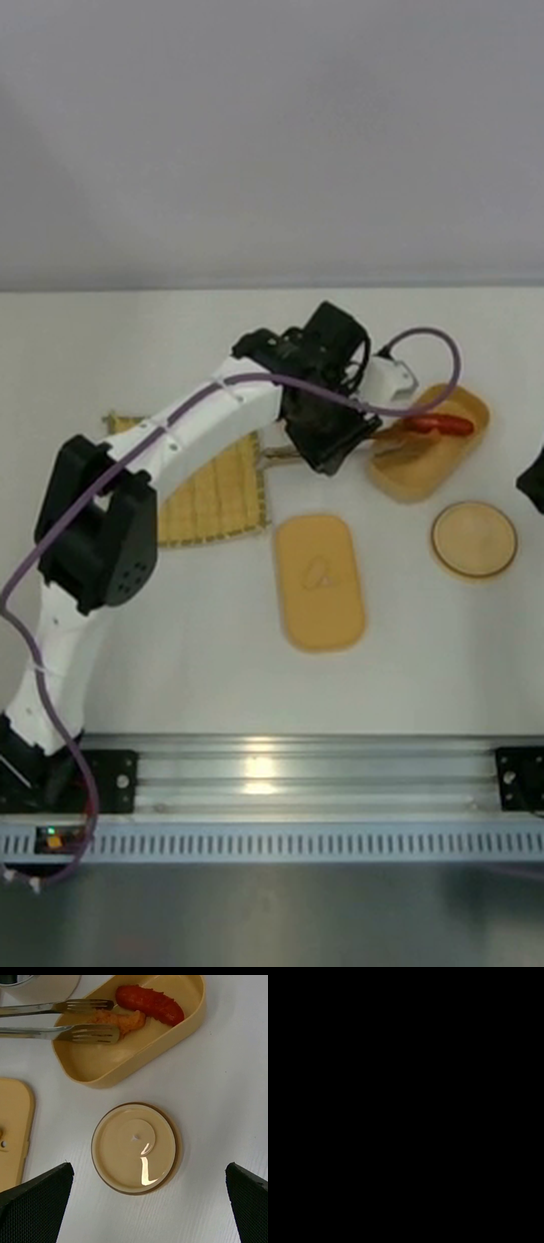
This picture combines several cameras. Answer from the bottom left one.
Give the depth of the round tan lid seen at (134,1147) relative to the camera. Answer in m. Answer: 0.304
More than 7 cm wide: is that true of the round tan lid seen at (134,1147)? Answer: Yes.
